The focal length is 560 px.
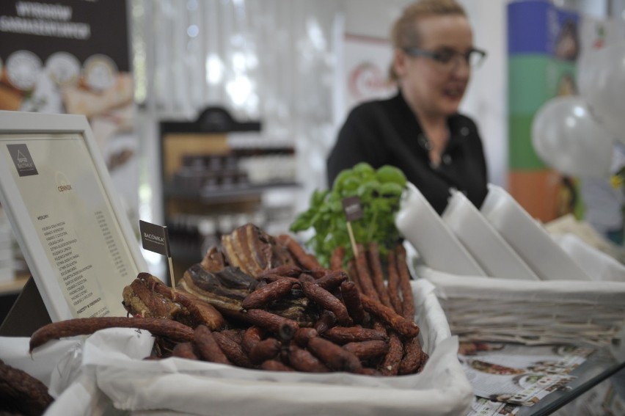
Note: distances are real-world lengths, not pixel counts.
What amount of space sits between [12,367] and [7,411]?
89 millimetres

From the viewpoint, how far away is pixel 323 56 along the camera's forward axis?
6785mm

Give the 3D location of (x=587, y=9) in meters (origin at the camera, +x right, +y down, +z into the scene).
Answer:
(4.00, -2.88, 8.20)

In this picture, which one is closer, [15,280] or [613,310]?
[613,310]

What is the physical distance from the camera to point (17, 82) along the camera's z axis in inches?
136

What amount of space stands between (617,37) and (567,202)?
210cm

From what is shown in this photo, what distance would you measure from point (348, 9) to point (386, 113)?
15.2ft

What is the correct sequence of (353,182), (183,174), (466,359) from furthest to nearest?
(183,174), (353,182), (466,359)

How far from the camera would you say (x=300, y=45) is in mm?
6543

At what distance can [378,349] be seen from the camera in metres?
1.03

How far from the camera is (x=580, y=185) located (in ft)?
22.1

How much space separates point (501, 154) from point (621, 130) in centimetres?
420

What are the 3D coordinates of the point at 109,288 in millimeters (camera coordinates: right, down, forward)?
(-442, 176, 1229)

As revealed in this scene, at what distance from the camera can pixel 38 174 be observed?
1.13 metres

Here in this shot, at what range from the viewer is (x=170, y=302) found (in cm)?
110

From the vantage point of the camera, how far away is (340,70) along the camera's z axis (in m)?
6.14

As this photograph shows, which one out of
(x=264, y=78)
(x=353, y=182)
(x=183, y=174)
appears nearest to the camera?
(x=353, y=182)

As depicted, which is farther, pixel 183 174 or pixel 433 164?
pixel 183 174

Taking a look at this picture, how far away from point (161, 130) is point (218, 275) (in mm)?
3753

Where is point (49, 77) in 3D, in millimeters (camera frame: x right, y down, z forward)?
(-1683, -836, 3605)

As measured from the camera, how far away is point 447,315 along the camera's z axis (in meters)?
1.54

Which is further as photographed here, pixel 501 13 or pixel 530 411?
pixel 501 13

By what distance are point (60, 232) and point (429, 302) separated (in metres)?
0.82
